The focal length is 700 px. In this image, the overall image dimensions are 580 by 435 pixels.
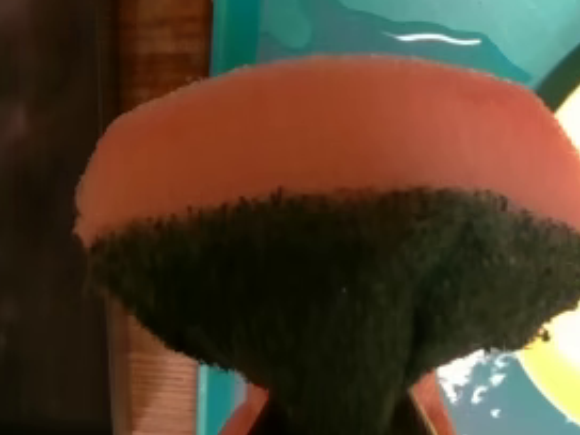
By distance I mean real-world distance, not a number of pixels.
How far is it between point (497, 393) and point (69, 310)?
0.180 meters

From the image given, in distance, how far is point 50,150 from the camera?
261mm

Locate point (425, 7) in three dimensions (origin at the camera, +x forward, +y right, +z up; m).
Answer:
(0.231, 0.047, 0.072)

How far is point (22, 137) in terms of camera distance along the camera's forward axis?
26.0 centimetres

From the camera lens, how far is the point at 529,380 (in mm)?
291

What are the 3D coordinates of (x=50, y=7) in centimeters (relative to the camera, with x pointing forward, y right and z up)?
(23.9, -8.3, 7.3)

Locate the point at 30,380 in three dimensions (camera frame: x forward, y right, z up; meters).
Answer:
(0.304, -0.108, -0.067)

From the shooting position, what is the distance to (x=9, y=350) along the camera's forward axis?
0.980 feet

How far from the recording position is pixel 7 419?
0.313m

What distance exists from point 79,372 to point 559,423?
20.5cm

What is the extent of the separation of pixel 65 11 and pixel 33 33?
0.56 inches

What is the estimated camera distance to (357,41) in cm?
23.7

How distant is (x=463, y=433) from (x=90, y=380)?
0.160 meters

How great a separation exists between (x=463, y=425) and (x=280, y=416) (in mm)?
248

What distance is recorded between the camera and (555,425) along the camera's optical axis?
11.78 inches

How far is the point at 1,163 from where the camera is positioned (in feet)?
0.869

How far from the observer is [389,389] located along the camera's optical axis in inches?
3.19

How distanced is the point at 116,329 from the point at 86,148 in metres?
0.077
